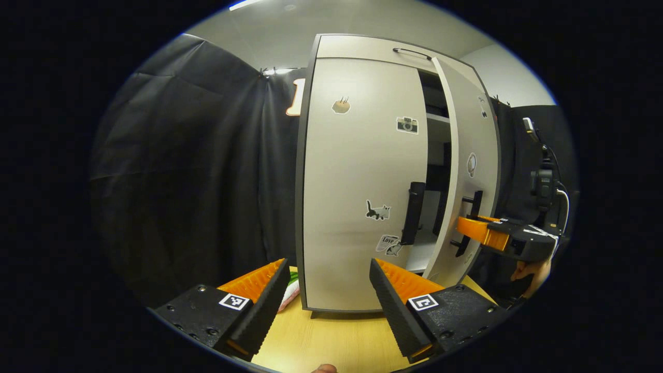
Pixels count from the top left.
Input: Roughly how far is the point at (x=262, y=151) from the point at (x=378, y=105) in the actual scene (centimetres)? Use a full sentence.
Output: Going straight from the point at (x=262, y=151) to the point at (x=378, y=105) covers 82.8 cm.
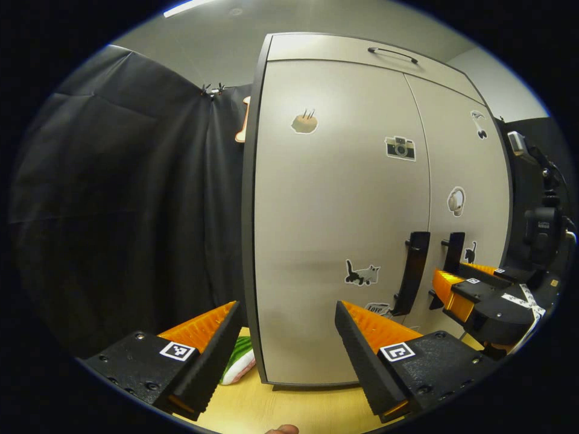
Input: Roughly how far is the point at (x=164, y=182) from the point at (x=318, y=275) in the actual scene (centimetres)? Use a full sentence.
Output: Going straight from the point at (x=164, y=182) to the point at (x=318, y=275) covers 66.6 cm.
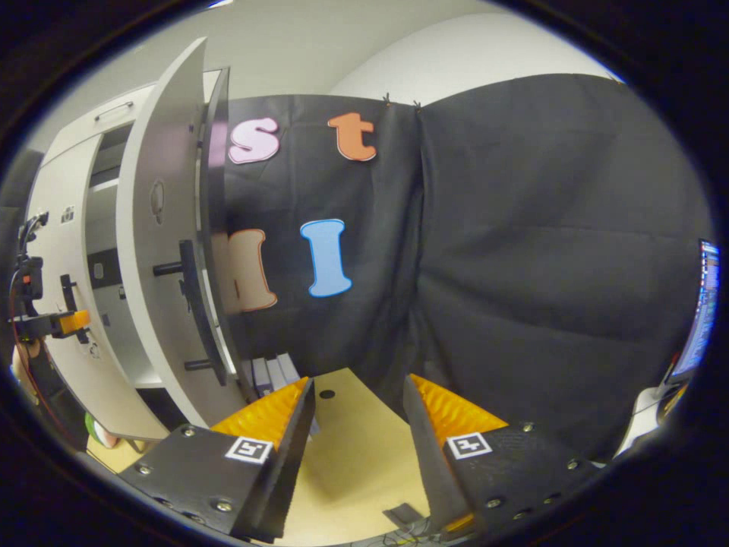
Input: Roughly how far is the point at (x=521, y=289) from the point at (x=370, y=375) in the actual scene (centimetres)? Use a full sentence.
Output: Going straight from the point at (x=521, y=289) to the point at (x=370, y=375) covers 71.3 cm.
